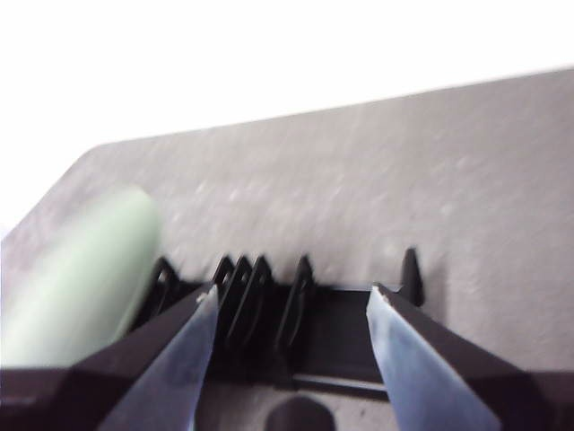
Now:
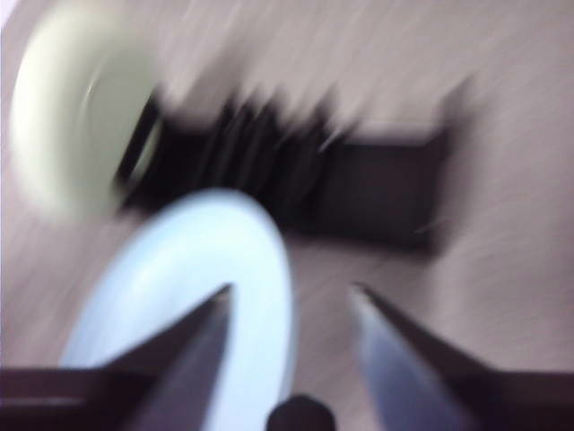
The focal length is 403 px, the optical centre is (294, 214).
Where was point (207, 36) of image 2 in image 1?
[210, 212]
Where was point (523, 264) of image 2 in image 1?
hidden
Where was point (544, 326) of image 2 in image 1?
out of view
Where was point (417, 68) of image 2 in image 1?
[383, 235]
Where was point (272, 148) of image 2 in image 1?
[258, 304]
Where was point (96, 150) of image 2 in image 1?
[101, 307]
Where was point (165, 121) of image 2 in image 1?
[165, 282]
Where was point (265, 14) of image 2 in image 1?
[258, 195]
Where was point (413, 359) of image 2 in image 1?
on the gripper
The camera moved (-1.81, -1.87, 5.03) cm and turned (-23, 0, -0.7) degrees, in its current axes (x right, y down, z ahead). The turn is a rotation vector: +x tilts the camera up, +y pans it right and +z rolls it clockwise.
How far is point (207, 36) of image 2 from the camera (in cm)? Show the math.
Match in image 1: (210, 212)
Lens distortion: small
Without the rotation = (210, 212) rotated by (23, 0, 0.7) degrees = (204, 39)
Disparity in x = 204 - 207 = -3 px, too small to triangulate
Estimated depth ≈ 56.2 cm
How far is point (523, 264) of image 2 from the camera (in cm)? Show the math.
Match in image 1: hidden, so can't triangulate
Estimated depth ≈ 32.5 cm
